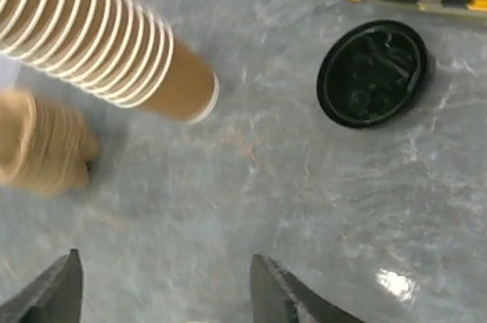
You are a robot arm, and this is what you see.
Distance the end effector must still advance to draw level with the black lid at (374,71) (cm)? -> roughly 27.5 cm
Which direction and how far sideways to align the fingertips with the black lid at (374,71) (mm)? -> right by 167 mm
